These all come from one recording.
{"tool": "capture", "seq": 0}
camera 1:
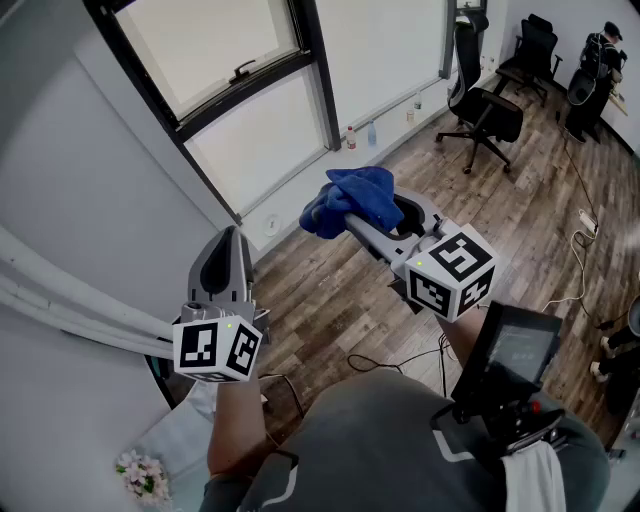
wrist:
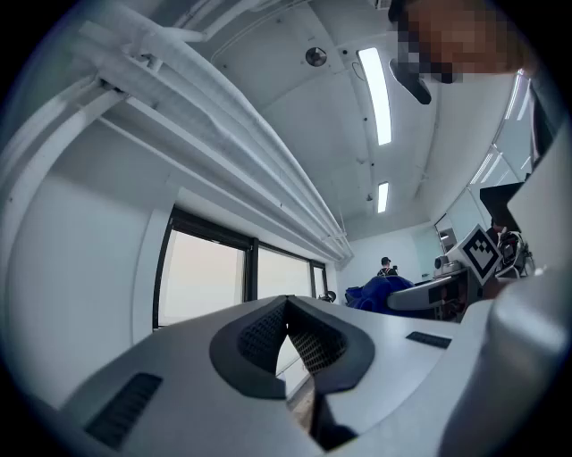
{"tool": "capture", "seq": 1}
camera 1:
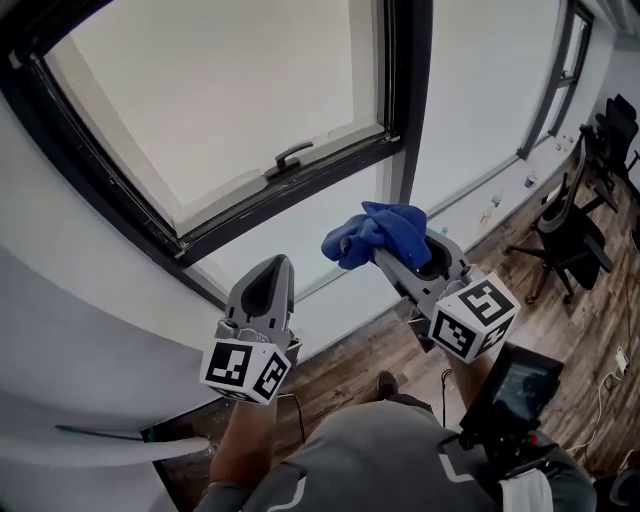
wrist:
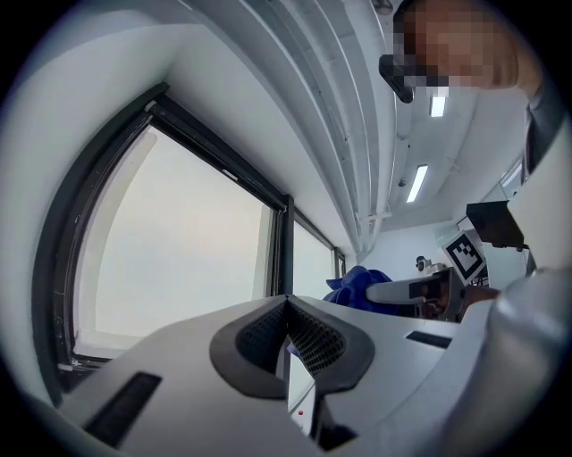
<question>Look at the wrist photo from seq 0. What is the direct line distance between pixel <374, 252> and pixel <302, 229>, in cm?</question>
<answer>309</answer>
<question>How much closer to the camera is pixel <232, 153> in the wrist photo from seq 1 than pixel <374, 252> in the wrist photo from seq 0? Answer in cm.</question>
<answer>307</answer>
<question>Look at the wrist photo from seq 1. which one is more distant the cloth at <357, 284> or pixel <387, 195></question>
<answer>pixel <387, 195></answer>
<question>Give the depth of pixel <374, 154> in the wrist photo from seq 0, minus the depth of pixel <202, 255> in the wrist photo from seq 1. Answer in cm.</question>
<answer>159</answer>
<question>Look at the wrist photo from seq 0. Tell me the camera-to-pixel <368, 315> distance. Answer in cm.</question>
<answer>6</answer>
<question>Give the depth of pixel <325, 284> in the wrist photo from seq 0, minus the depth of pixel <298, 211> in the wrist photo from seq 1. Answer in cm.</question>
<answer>220</answer>
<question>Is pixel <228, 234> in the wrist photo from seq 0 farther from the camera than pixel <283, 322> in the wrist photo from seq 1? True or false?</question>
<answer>True.</answer>
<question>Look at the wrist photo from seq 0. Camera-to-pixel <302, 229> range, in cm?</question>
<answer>190</answer>
